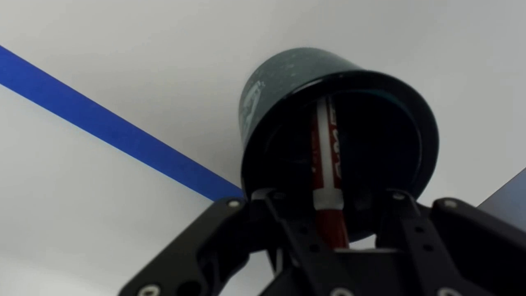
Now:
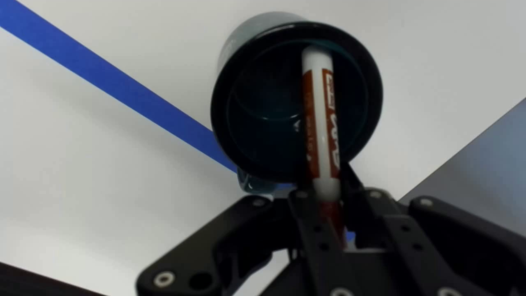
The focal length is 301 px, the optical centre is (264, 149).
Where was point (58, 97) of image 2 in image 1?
[65, 156]
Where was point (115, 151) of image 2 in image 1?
[126, 208]
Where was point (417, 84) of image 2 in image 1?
[451, 128]
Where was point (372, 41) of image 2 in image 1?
hidden
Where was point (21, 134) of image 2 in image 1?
[23, 195]
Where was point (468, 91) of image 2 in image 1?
[505, 132]
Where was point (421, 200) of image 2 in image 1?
on the gripper
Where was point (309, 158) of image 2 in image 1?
moved
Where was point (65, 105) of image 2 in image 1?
[72, 164]
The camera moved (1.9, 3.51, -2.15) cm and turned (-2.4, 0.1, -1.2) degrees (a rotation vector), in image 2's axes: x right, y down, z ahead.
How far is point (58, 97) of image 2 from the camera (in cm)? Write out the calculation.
Match in image 1: (65, 156)
Lens distortion: small
Without the rotation = (65, 156) rotated by (2.4, -0.1, 1.2) degrees = (64, 139)
Shift in y = 139 - 97 = 42 px
Pixels from centre = 139 - 149 = -10 px
Depth = (focal length * move down - pixels from centre * move ahead) / shift = (301 * 3.51 - (-10) * (-2.15)) / 42 = (1056.51 - 21.5) / 42 = 1035.01 / 42 = 24.6 cm
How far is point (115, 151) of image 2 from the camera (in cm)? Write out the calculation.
Match in image 1: (126, 208)
Lens distortion: small
Without the rotation = (126, 208) rotated by (2.4, -0.1, 1.2) degrees = (125, 192)
Shift in y = 192 - 151 = 41 px
Pixels from centre = 192 - 149 = 43 px
Depth = (focal length * move down - pixels from centre * move ahead) / shift = (301 * 3.51 - 43 * (-2.15)) / 41 = (1056.51 - (-92.45)) / 41 = 1148.96 / 41 = 28.0 cm
